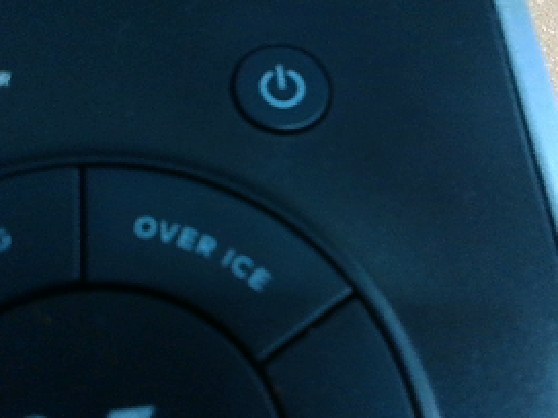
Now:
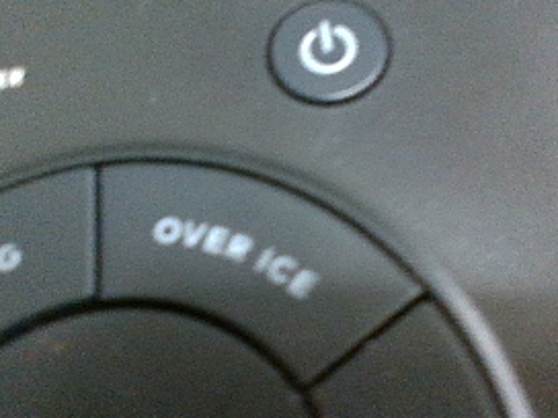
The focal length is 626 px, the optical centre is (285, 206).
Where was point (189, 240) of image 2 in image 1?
[164, 237]
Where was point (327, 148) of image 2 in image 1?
[280, 169]
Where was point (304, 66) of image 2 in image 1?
[262, 100]
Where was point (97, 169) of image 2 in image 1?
[81, 169]
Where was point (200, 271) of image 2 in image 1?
[173, 263]
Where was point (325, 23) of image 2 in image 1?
[280, 65]
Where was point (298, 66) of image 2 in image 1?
[257, 99]
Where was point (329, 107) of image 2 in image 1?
[281, 136]
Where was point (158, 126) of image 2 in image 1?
[137, 136]
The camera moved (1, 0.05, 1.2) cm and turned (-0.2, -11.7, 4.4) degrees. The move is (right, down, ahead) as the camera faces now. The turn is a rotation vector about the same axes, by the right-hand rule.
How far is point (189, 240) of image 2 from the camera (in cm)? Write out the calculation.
Same point in image 1: (164, 237)
Lens distortion: small
Corrected for the turn = (164, 237) rotated by (0.2, 11.7, -4.4) degrees = (296, 238)
Disparity in x = 296 - 189 = 107 px
Pixels from centre = 296 - 285 = 11 px
Depth = (focal length × move right - pixels from centre × move ahead) / disparity = (626 × 1 - 11 × 1.2) / 107 = (626 - 13.2) / 107 = 612.8 / 107 = 5.7 cm
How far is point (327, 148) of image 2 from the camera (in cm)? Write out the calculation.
Same point in image 1: (280, 169)
Lens distortion: small
Corrected for the turn = (280, 169) rotated by (0.2, 11.7, -4.4) degrees = (406, 162)
Disparity in x = 406 - 327 = 79 px
Pixels from centre = 406 - 285 = 121 px
Depth = (focal length × move right - pixels from centre × move ahead) / disparity = (626 × 1 - 121 × 1.2) / 79 = (626 - 145.2) / 79 = 480.8 / 79 = 6.1 cm
